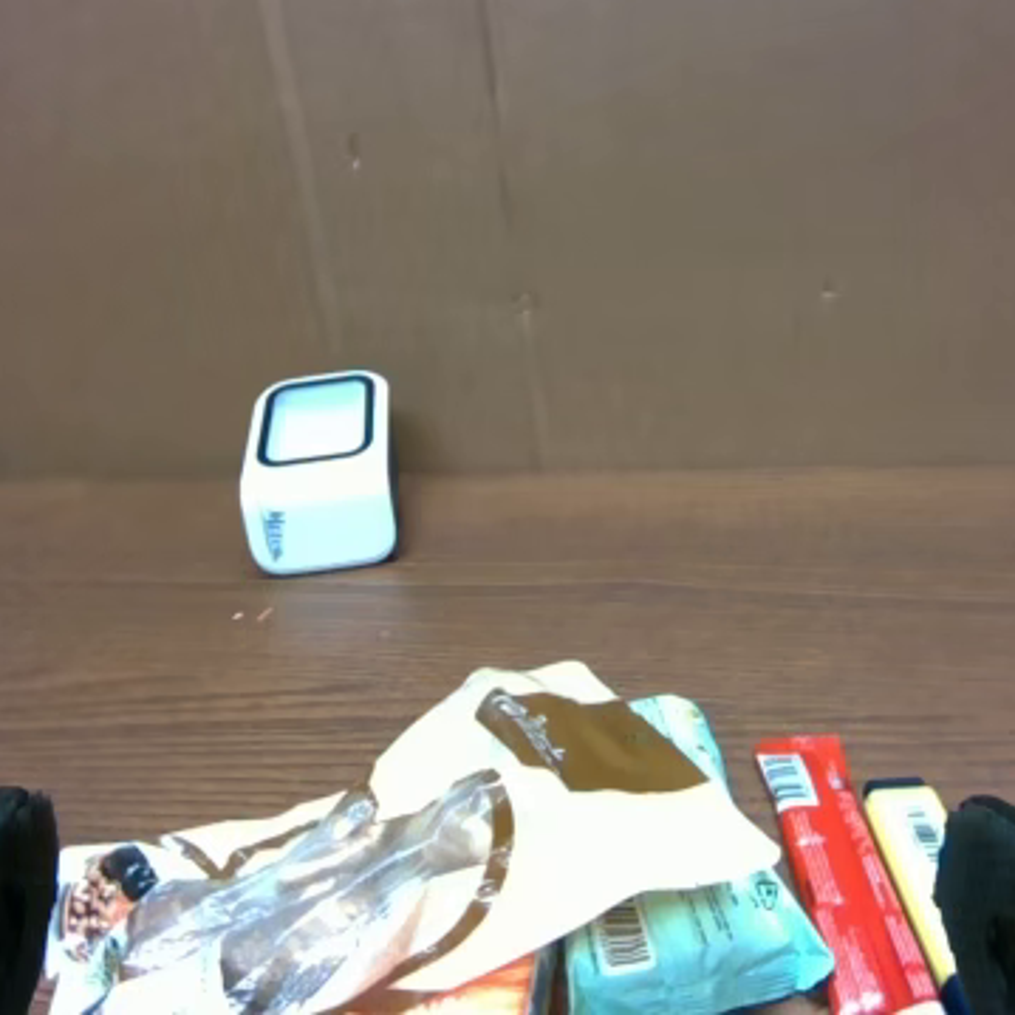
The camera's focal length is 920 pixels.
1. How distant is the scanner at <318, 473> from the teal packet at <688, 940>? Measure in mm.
Approx. 356 millimetres
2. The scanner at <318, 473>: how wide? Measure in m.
Approx. 0.089 metres
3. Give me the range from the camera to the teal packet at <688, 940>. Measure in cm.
Approx. 26.6 centimetres
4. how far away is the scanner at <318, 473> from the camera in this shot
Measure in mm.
Approx. 547 millimetres
